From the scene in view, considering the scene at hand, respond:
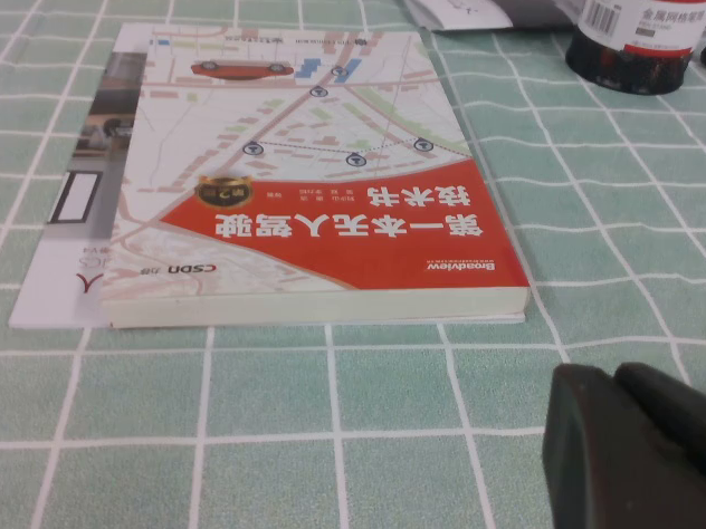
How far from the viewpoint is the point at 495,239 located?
30.9 cm

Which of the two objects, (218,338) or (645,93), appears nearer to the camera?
(218,338)

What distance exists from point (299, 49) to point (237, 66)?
1.86 inches

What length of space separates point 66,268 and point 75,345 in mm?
47

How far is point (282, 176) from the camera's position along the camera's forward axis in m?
0.332

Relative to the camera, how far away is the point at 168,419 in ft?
0.807

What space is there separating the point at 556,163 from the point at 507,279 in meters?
0.135

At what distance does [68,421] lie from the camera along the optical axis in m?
0.243

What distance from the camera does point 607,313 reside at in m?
0.305

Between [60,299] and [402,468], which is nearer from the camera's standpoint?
[402,468]

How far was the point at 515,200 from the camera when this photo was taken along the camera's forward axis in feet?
1.196

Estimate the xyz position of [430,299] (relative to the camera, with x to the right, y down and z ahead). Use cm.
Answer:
(3.3, 1.5, 28.5)

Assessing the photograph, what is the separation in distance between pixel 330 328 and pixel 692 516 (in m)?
0.222

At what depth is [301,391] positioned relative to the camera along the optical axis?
26.0 centimetres

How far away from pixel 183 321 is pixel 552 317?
0.521 feet

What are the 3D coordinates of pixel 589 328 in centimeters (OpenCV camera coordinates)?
(10.3, 2.8, 29.7)

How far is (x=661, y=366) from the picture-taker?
0.282 m

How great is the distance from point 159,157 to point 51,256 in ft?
0.232

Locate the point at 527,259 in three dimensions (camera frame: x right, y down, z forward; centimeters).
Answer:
(8.4, -0.2, 32.9)

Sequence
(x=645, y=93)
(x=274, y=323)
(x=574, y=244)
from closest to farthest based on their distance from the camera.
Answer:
(x=274, y=323) < (x=574, y=244) < (x=645, y=93)

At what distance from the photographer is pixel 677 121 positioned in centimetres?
44.6

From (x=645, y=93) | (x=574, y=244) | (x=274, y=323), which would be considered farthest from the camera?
(x=645, y=93)

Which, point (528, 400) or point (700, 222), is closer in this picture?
point (528, 400)
